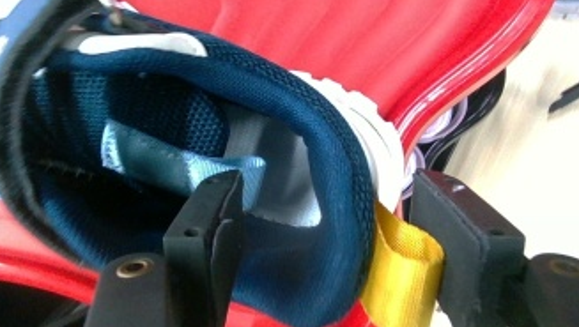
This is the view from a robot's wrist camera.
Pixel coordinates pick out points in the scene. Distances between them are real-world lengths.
- How far is pixel (92, 108) from pixel (27, 190)? No need to be exact. Tell me briefly.
- Just about 4 cm.
- Which has the larger depth value, pixel (335, 29) or pixel (427, 165)? Tell me briefly.
- pixel (427, 165)
- If I'm looking through this camera, how far away is pixel (480, 9)? No need to be exact. Tell me briefly.
- 18 cm from the camera.
- Depth reading at pixel (27, 190)? No need to be exact. Answer in a sentence.
- That's 10 cm.
